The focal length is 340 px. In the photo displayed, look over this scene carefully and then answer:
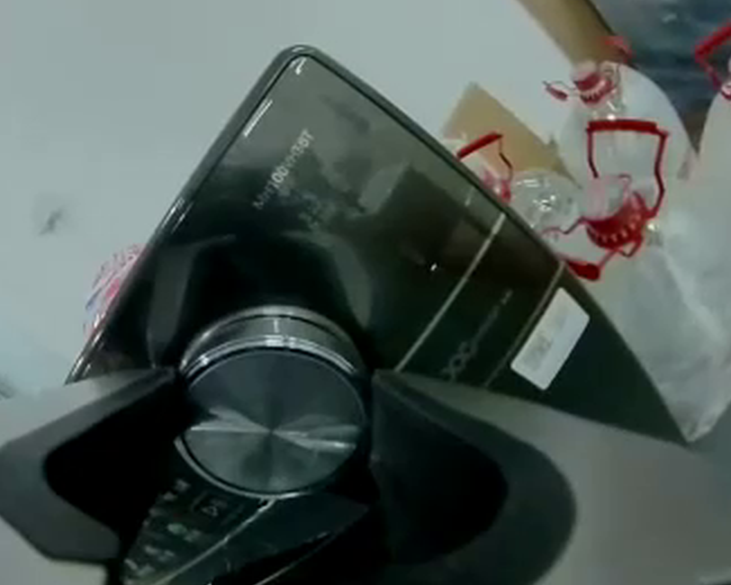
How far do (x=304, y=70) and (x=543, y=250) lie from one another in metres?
0.113

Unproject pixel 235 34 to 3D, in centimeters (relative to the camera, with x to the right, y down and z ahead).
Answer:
(-28.3, -60.5, 61.0)

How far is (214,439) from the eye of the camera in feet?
0.314

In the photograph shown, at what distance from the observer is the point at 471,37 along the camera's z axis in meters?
0.784

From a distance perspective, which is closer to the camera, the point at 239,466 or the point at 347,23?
the point at 239,466

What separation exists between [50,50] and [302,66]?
97.4 centimetres

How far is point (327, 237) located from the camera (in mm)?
107

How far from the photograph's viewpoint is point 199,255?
10.7cm

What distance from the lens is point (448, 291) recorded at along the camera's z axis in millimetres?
127

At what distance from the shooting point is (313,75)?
3.54 inches

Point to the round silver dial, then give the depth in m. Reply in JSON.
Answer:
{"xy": [268, 408], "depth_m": 0.097}

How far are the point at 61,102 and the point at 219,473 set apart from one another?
963 mm

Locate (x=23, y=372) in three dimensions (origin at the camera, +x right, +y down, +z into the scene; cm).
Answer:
(-152.3, 48.7, 110.9)

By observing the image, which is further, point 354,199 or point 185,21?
point 185,21

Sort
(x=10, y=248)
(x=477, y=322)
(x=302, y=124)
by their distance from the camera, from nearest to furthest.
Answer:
1. (x=302, y=124)
2. (x=477, y=322)
3. (x=10, y=248)

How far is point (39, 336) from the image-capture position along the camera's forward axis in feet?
2.492

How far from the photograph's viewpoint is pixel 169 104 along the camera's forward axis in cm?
63.2

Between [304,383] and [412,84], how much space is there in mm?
901
